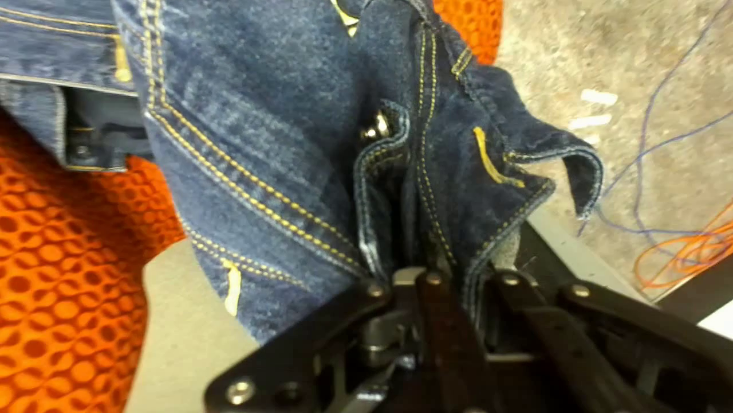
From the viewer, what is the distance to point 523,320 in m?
0.100

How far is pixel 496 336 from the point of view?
127 millimetres

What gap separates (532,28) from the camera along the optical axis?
104.8cm

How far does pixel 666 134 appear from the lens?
4.209ft

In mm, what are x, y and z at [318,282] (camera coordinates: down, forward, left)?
(25, 140, 17)

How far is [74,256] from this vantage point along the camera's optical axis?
0.303 meters

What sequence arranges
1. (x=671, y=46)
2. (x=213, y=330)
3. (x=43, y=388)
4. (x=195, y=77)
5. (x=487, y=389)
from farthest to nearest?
(x=213, y=330) → (x=671, y=46) → (x=43, y=388) → (x=195, y=77) → (x=487, y=389)

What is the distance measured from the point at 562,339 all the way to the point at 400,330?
0.149 feet

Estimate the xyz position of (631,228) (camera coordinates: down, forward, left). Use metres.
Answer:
(0.070, 1.462, -0.917)

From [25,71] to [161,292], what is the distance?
115.2 cm

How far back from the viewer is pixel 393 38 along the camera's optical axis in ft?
0.598

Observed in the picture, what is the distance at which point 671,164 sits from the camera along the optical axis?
4.421 ft

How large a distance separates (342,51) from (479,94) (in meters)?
0.061

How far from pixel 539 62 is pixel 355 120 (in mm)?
1086

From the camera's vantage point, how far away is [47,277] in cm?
27.9

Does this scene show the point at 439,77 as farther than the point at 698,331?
Yes

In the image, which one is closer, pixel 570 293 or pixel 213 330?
pixel 570 293
